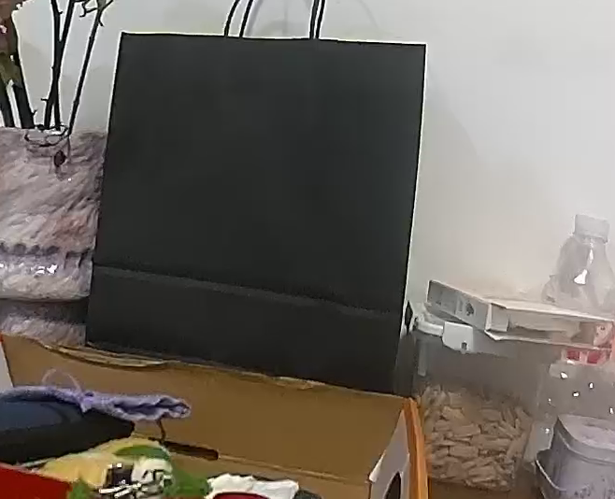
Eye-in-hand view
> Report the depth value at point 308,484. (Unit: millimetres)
Approximately 478 millimetres
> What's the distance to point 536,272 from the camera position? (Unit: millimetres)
Approximately 617 millimetres
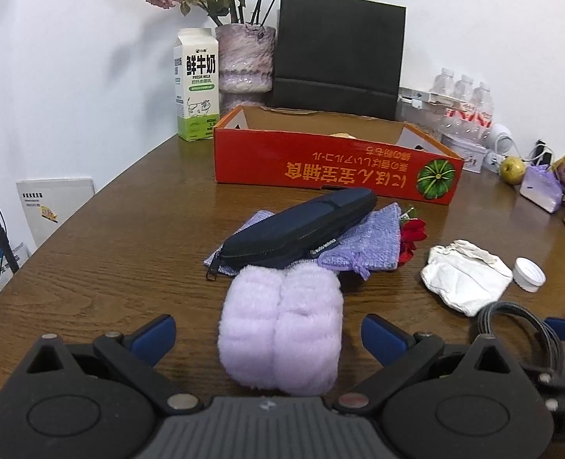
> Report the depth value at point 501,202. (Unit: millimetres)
Approximately 429 millimetres
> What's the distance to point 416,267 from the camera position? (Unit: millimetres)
Approximately 239 millimetres
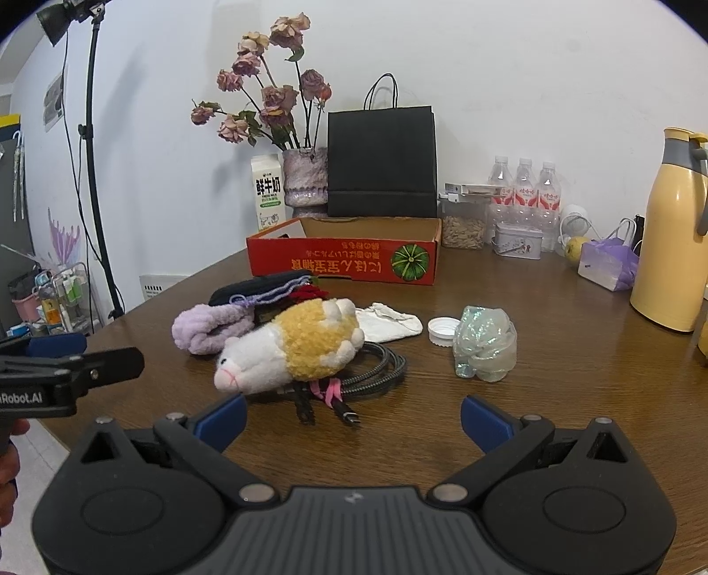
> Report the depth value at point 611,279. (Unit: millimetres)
Approximately 467 millimetres
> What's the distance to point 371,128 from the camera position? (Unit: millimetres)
Approximately 659 millimetres
